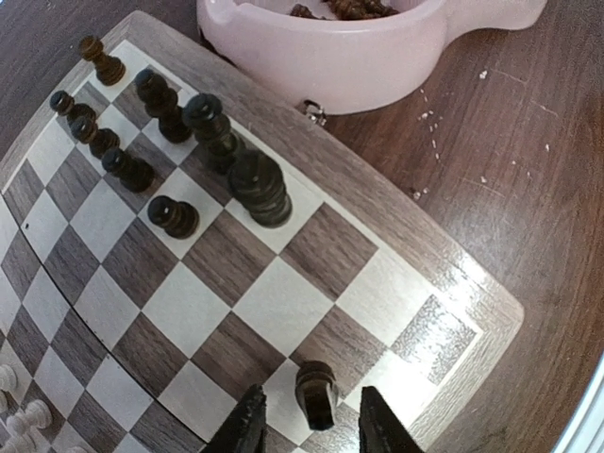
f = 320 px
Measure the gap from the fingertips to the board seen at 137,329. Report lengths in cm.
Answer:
about 8.5 cm
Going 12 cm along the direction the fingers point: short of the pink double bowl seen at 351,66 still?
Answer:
no
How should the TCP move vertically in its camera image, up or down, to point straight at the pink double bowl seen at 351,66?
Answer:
up
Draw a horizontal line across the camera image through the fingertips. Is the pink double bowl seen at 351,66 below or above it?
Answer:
above
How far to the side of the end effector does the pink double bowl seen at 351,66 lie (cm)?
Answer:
1.7 cm right
